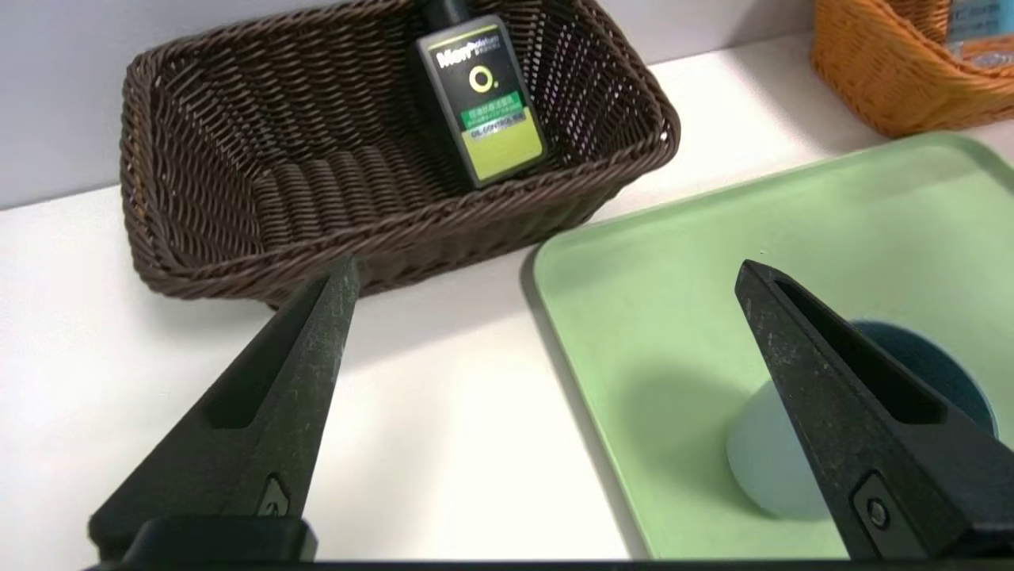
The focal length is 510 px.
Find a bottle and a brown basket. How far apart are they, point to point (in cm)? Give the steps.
Bottle: pixel (480, 101), depth ≈ 33.4 cm
Brown basket: pixel (287, 173), depth ≈ 38.9 cm
Difference in the image plane ≈ 15.4 cm
Depth difference = 38.9 − 33.4 = 5.5 cm
Distance = √(difference in the image plane² + depth difference²) = √(15.4² + 5.5²) = 16.4 cm
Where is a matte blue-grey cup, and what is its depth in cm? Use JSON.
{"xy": [769, 465], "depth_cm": 23.4}
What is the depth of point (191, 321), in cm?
33.8
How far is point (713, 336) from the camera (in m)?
0.325
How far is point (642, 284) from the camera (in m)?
0.346
